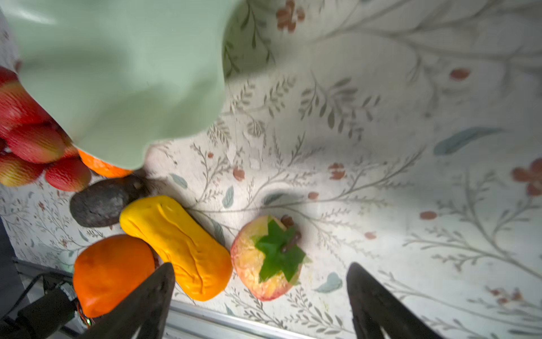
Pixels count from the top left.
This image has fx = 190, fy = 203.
What move in the gripper's own frame would carry the fingertips to the mint-green fruit bowl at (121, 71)? Give it in cm. Digits only. Count right and down and forward as positive. -> [-13.0, -8.1, 13.8]
The smaller orange at (100, 168) is the target. How far do I shift sideways and vertically to align? Give it in cm. Digits only. Positive means right and down. -> [-14.6, -0.6]
depth from camera for the red strawberry at (68, 175)
Give it in cm. Digits only. -> 22.2
How should I move, left or right, to get my gripper in line with the red strawberry at (68, 175)? -> left
How far forward along the gripper's pointing direction does the smaller orange at (100, 168) sit relative to the gripper's fingertips? Give it in cm. Digits only. -> 9.5
